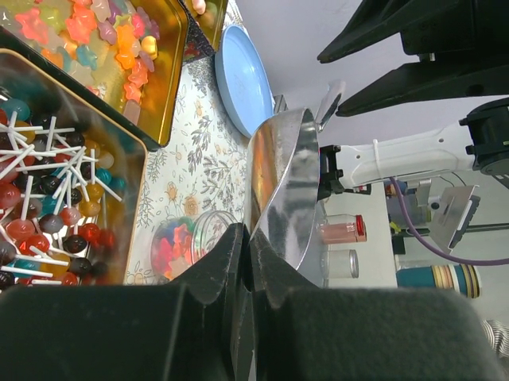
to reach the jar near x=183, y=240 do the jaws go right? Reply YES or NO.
NO
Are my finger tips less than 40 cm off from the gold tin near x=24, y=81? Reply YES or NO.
YES
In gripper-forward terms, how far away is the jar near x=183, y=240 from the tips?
Around 8.0 cm forward.
